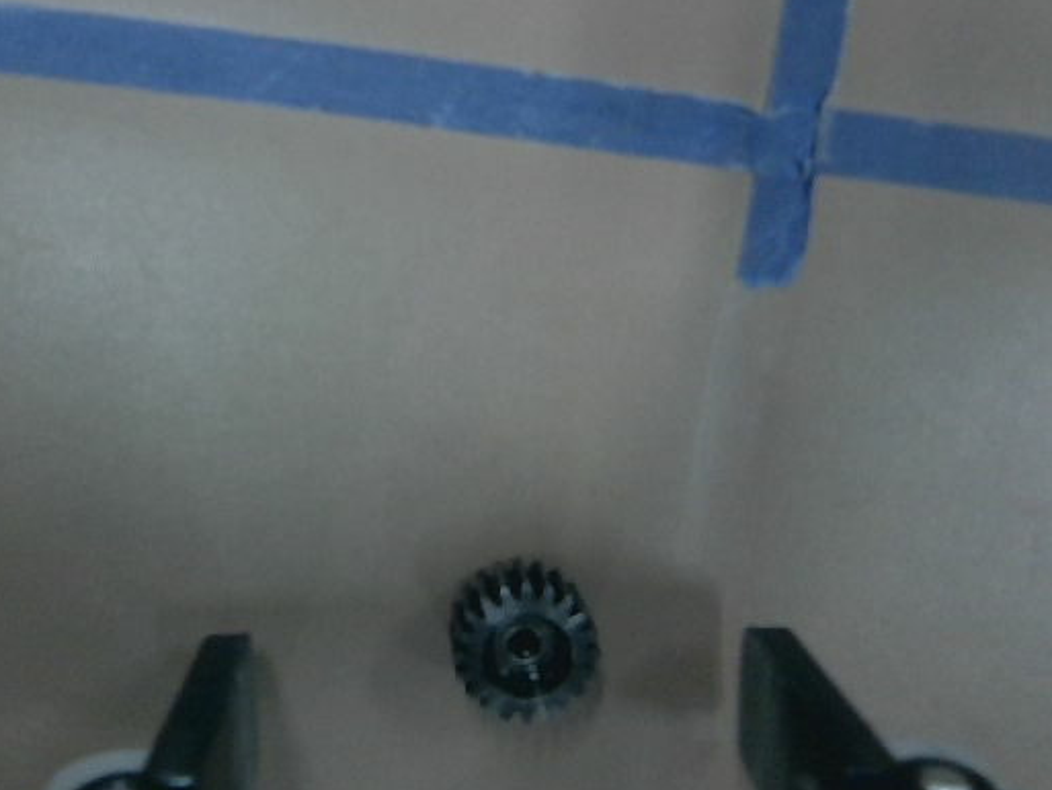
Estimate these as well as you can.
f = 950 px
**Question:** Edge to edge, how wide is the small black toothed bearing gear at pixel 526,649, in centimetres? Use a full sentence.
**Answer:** To grasp the small black toothed bearing gear at pixel 526,649, the gripper must open about 2.1 cm.

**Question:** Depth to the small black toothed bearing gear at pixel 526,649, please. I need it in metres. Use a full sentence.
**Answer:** The depth of the small black toothed bearing gear at pixel 526,649 is 0.144 m.

